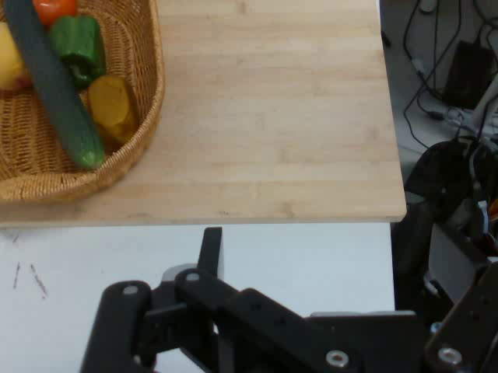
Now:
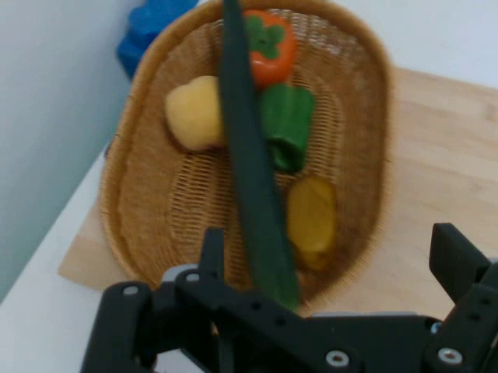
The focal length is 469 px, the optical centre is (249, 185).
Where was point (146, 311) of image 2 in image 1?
on the gripper
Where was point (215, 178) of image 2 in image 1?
[35, 108]
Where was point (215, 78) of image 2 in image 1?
[5, 24]
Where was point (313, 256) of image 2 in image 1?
[117, 129]
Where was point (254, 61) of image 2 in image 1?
[40, 3]
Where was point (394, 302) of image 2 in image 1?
[198, 153]
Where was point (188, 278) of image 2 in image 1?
on the gripper
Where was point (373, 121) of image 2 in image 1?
[149, 29]
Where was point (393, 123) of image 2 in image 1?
[155, 20]
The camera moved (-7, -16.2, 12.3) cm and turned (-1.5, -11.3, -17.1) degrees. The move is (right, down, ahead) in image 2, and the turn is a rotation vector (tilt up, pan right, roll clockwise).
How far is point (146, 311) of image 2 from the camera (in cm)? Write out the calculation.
In image 1: it moves with the camera, so can't triangulate
Depth by eye ≈ 12.5 cm
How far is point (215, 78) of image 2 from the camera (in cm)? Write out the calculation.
In image 1: (5, 24)
Lens distortion: small
Corrected for the turn = (5, 24) rotated by (1.5, 11.3, 17.1) degrees = (164, -26)
Parallax in y = -26 − 78 = -104 px
Pixels from centre = -26 − 185 = -211 px
Depth = (focal length × move down − pixels from centre × move ahead) ÷ parallax = (469 × (-16.2) − (-211) × 12.3) ÷ (-104) = (-7597.8 − (-2595.3)) ÷ (-104) = -5002.5 ÷ (-104) = 48.1 cm
